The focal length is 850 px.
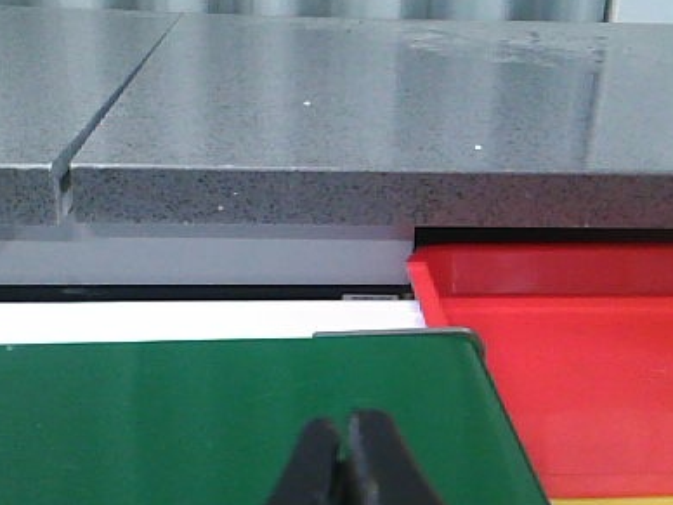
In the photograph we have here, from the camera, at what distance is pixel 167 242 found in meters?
0.552

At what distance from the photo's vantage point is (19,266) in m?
0.552

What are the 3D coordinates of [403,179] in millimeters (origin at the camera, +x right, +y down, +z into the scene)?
(42, -45, 532)

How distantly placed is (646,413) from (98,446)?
0.955 feet

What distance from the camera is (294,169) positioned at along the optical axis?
1.727ft

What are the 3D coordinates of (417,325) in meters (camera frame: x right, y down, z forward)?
(0.051, 0.046, 0.542)

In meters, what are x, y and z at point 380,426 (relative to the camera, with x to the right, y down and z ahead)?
(0.006, 0.022, 0.109)

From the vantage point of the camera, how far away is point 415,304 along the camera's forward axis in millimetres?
566

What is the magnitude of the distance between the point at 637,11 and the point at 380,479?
1.152 m

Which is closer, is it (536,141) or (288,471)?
(288,471)

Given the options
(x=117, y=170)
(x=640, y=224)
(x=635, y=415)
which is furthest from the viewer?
(x=640, y=224)

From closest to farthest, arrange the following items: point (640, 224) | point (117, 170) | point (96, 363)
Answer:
1. point (96, 363)
2. point (117, 170)
3. point (640, 224)

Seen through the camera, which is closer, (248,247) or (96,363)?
(96,363)

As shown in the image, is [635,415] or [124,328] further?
[124,328]

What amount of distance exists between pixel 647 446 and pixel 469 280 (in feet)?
0.572

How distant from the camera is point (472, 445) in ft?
1.048

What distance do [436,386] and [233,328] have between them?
0.682 ft

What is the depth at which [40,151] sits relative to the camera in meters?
0.532

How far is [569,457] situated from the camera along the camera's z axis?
0.420 metres

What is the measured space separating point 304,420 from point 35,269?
293 mm

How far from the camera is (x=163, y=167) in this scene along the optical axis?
1.707 ft

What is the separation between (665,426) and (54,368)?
0.305m

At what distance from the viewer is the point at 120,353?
0.371m
